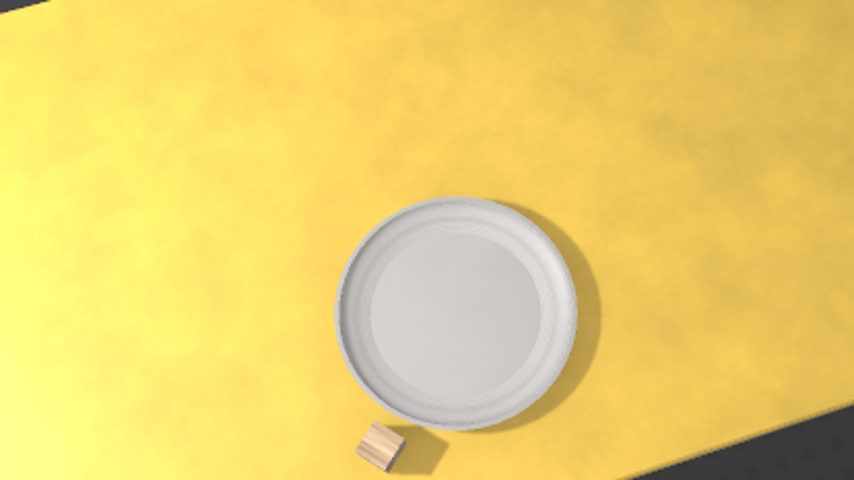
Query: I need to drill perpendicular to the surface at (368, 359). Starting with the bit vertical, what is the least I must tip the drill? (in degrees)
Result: 21 degrees.
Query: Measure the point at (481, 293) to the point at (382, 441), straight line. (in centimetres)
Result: 13.8 centimetres.
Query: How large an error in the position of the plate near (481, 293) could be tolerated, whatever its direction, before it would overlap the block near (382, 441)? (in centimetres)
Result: 1.1 centimetres.
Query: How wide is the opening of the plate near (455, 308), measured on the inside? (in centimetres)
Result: 17.6 centimetres.
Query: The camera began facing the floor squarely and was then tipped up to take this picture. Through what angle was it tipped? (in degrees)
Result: 20 degrees.
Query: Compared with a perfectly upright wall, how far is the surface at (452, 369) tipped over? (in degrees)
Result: 90 degrees.
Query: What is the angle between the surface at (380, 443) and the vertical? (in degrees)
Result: 90 degrees.
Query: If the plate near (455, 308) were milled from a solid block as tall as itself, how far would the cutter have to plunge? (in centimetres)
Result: 1.1 centimetres.
